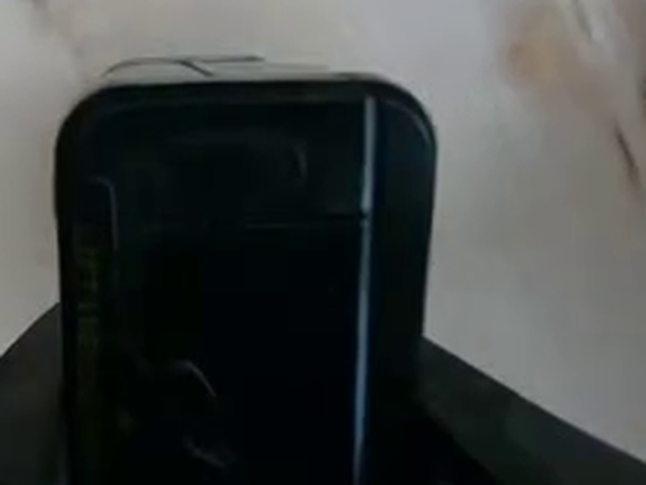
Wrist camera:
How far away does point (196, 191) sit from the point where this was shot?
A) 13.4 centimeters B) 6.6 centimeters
B
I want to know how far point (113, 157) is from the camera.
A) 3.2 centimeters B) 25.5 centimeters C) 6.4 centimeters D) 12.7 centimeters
C
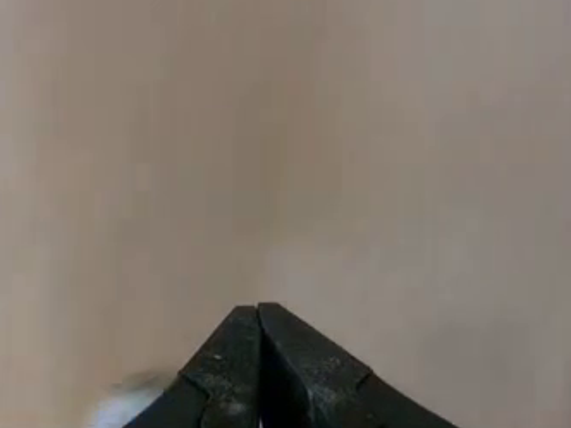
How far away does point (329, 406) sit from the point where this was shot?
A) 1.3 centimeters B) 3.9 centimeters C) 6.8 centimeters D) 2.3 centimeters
C
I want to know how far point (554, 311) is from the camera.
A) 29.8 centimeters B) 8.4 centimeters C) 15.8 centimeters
A
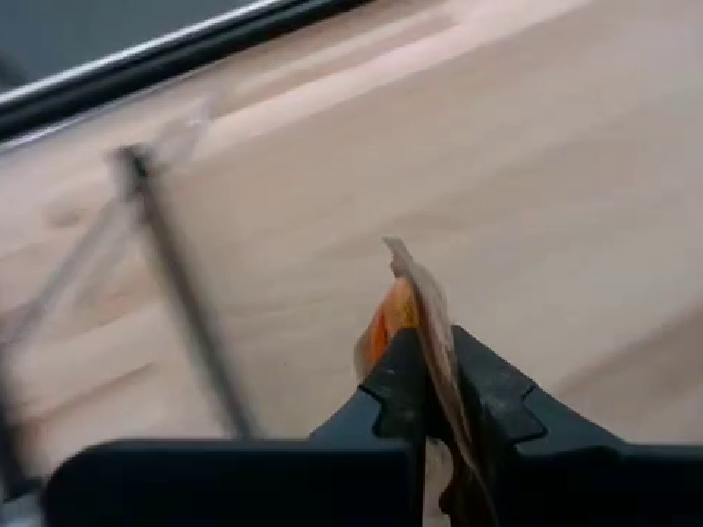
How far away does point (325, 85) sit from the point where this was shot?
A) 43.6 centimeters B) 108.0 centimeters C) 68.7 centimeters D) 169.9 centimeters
A
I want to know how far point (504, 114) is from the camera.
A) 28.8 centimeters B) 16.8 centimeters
A
